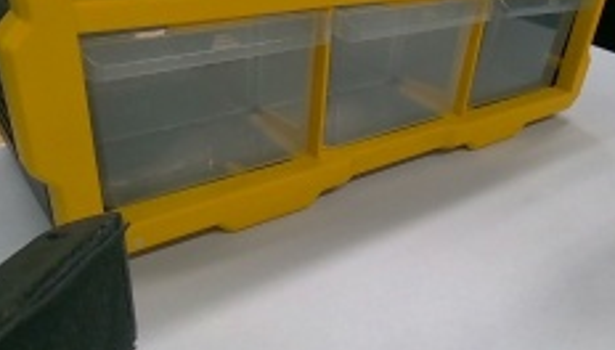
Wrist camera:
Give the depth of point (406, 216) relative to the camera.
[1] 13 inches
[2] 9 inches
[1] 13 inches
Camera-to-point (528, 253) range?
[1] 12 inches
[2] 17 inches
[3] 8 inches
[4] 6 inches
[1] 12 inches
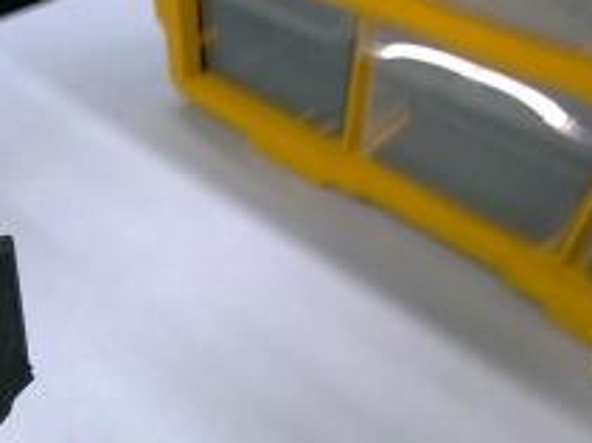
Give the depth of point (512, 77) relative to the camera.
[1] 19 inches
[2] 10 inches
[2] 10 inches
Camera-to-point (194, 124) range?
[1] 15 inches
[2] 26 inches
[1] 15 inches
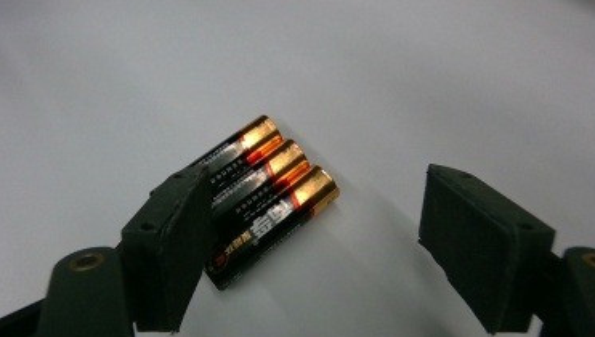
Give the depth of point (10, 42) relative to the camera.
[1] 7 inches
[2] 3 inches
[3] 2 inches
[1] 7 inches
Camera-to-point (371, 8) range?
[1] 24 inches
[2] 7 inches
[3] 46 inches
[4] 13 inches
[2] 7 inches
